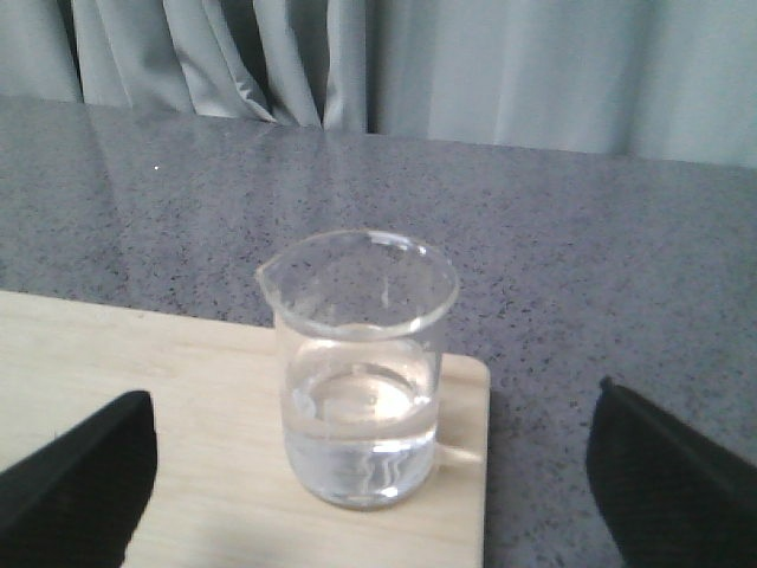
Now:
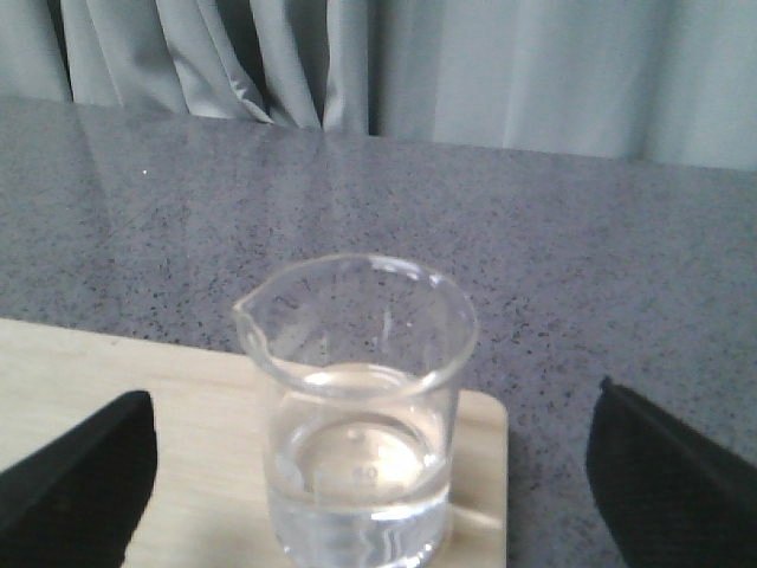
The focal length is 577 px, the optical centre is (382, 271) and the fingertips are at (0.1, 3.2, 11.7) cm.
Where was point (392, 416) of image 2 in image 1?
[388, 368]
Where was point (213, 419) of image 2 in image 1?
[233, 378]
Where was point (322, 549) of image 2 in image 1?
[331, 474]
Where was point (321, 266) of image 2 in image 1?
[327, 240]
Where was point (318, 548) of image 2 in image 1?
[328, 473]
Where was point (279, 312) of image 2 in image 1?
[293, 278]
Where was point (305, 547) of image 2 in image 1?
[317, 473]
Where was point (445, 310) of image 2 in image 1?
[431, 274]
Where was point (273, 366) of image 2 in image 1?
[291, 317]
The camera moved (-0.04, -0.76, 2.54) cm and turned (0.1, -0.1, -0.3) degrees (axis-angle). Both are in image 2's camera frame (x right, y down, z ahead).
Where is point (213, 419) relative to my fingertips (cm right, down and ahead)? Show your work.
Match in image 1: (233, 378)
Lens distortion: small
With the camera's turn undone = (233, 378) rotated by (-0.1, 0.1, 0.3) degrees = (233, 378)
Shift in y = 378 − 419 = -41 px
Pixels from centre = 378 − 271 = 107 px
Depth = (focal length × move down − pixels from centre × move ahead) / shift = (577 × (-0.76) − 107 × 2.54) / (-41) = (-438.52 − 271.78) / (-41) = -710.3 / (-41) = 17.3 cm
Right of the camera = (x − centre x) × depth / focal length = (213 − 382) × 17.3 / 577 = -5.1 cm
Down from the camera = (y − centre y) × depth / focal length = (419 − 271) × 17.3 / 577 = 4.4 cm
Offset = (right, down, depth) − fingertips = (-5.1, 4.4, 17.3) − (0.1, 3.2, 11.7) = (-5.2, 1.2, 5.6) cm
If I closed now, would that point be between the fingertips? no
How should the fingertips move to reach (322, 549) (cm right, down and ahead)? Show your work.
Match in image 1: (331, 474)
Lens distortion: small
With the camera's turn undone = (331, 474) rotated by (-0.1, 0.1, 0.3) degrees = (331, 475)
Shift in y = 475 − 549 = -74 px
Pixels from centre = 475 − 271 = 204 px
Depth = (focal length × move down − pixels from centre × move ahead) / shift = (577 × (-0.76) − 204 × 2.54) / (-74) = (-438.52 − 518.16) / (-74) = -956.68 / (-74) = 12.9 cm
Right of the camera = (x − centre x) × depth / focal length = (322 − 382) × 12.9 / 577 = -1.3 cm
Down from the camera = (y − centre y) × depth / focal length = (549 − 271) × 12.9 / 577 = 6.2 cm
Offset = (right, down, depth) − fingertips = (-1.3, 6.2, 12.9) − (0.1, 3.2, 11.7) = (-1.4, 3.0, 1.2) cm
If I closed now, would that point be between the fingertips? no
